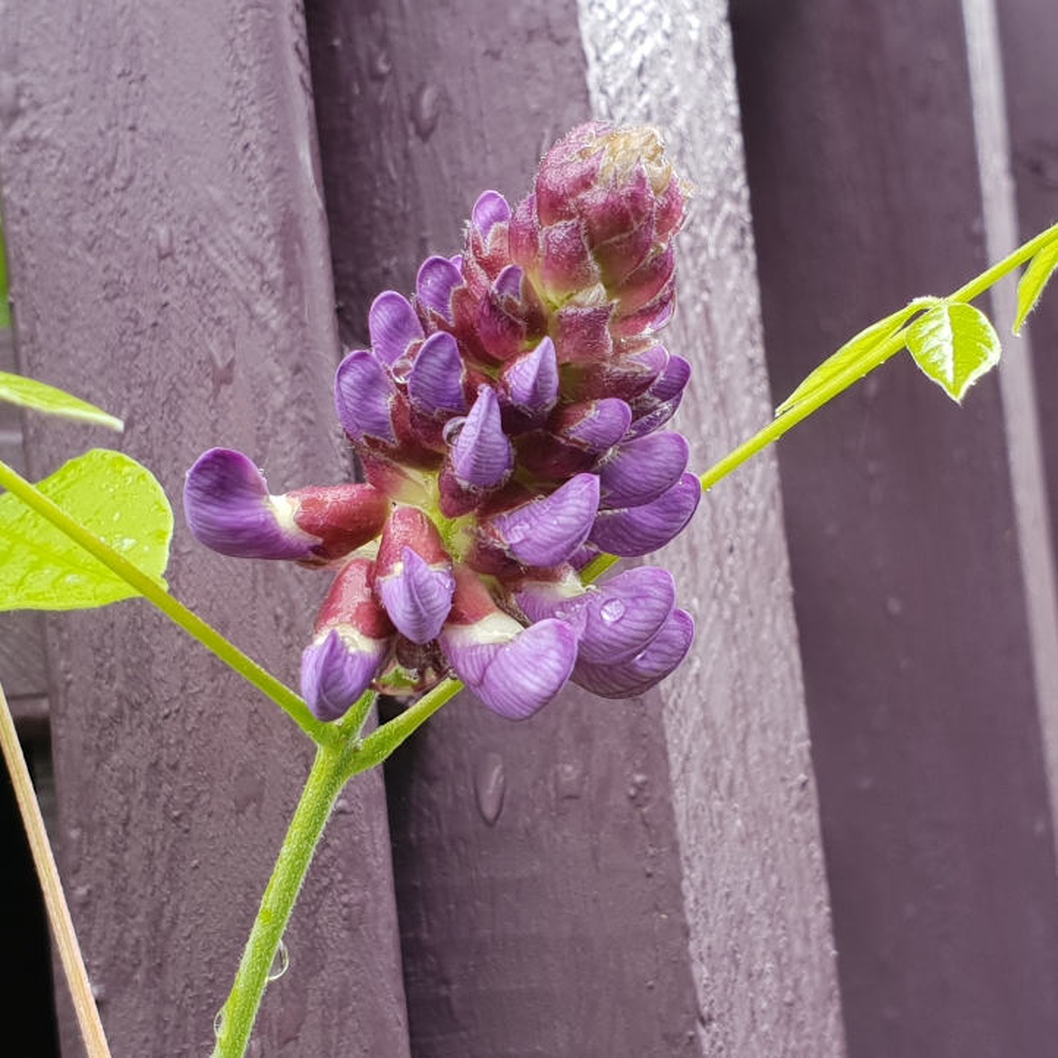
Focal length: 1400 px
Along whichever side is longest, how long is the small green leaflet at column 852, row 355? (in mm) A rough figure will do. Answer: 21 millimetres
the wisteria flower cluster, width
(in mm) A rough figure will do. Answer: 36 millimetres
Let me check the distance from the vine stem at column 280, row 899 to the flower bud at column 276, row 518. (in mm) A rough figure will do. Answer: 37 millimetres
Longest visible extent of the wisteria flower cluster? (in mm) A rough figure will do. Answer: 64 millimetres
How long is the flower bud at column 276, row 518 in actual size? (in mm) A rough figure will do. Answer: 20 millimetres
What distance is the flower bud at column 276, row 518 from the camera at? (in mm) A rough figure will do. Answer: 139 millimetres
Would you mind estimating how wide the vine stem at column 280, row 899 is? (in mm) A rough figure will do. Answer: 3 millimetres
